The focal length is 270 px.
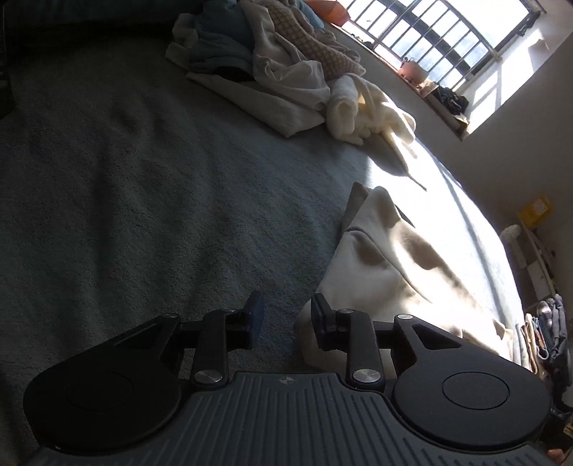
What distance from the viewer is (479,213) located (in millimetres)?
956

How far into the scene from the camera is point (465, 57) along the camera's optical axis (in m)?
1.553

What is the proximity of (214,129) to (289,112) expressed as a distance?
0.127 m

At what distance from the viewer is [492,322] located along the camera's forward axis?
0.365 meters

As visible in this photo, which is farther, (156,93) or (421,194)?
(421,194)

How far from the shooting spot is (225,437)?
42 mm

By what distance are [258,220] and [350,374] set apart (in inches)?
7.70

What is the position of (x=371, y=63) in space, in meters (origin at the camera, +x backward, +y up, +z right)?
(-1.356, 1.071, 0.518)

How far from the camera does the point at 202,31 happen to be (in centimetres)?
31.3

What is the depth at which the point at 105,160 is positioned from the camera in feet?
0.612

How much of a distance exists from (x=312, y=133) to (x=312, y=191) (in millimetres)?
147

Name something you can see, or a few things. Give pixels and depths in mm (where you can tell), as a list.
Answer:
- window (429,32)
- grey bed (150,186): 201 mm
- beige garment (387,265)

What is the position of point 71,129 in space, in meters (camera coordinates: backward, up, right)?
(-0.177, 0.100, -0.204)

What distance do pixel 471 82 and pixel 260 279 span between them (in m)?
2.614

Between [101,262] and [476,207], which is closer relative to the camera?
[101,262]

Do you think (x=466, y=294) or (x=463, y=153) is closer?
(x=466, y=294)

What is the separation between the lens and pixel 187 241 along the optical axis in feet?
0.638

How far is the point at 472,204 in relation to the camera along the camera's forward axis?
0.943m
